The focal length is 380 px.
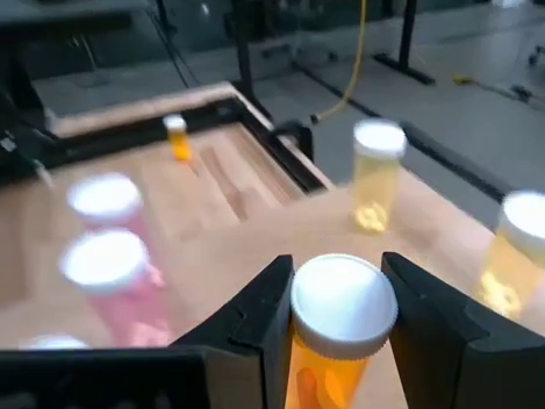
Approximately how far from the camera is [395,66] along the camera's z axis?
3.166 metres

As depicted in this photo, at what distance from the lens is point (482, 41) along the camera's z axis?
3522mm

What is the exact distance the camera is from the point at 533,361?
1.63 inches

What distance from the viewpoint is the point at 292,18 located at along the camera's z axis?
3.488 m

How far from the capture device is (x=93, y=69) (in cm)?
339.5

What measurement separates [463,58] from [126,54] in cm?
298.6

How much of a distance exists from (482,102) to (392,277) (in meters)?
2.993

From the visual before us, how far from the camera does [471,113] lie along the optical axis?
8.081ft

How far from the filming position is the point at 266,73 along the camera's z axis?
3191mm

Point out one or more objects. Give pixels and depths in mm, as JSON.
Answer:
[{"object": "yellow bottles", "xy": [377, 176], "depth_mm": 203}, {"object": "upright orange bottle", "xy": [332, 344], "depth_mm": 83}]

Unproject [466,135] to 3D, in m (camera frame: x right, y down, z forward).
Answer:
(1.206, -0.430, 2.237)

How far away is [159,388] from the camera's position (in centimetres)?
3.6

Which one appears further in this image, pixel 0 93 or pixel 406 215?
pixel 0 93

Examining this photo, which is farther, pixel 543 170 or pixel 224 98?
pixel 543 170

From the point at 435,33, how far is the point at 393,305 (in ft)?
14.588

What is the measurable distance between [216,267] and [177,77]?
10.692 ft

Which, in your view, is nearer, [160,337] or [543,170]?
[160,337]

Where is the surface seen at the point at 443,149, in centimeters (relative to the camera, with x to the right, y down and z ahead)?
(100.8, -32.5, 213.6)
